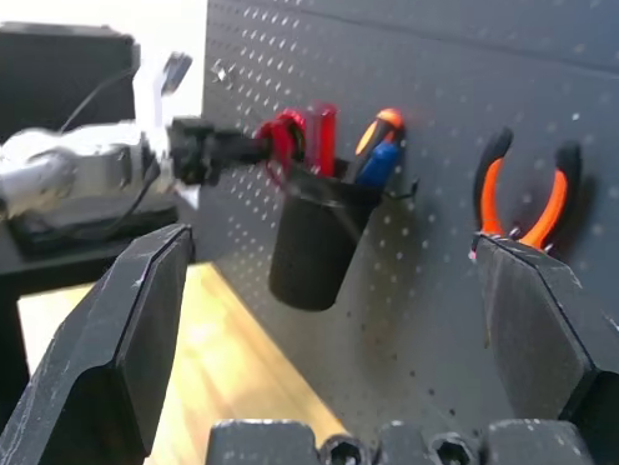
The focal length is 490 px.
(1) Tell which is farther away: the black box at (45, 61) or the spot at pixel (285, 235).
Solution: The black box at (45, 61).
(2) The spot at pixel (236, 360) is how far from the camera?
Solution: 63.6 cm.
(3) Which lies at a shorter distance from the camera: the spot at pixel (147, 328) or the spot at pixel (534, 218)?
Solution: The spot at pixel (147, 328).
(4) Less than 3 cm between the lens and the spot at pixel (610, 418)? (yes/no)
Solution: No.
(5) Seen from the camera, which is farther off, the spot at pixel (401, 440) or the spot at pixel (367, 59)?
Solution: The spot at pixel (367, 59).
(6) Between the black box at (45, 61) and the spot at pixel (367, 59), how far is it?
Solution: 148.0 cm.
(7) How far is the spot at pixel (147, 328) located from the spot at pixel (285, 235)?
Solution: 30.1 cm.
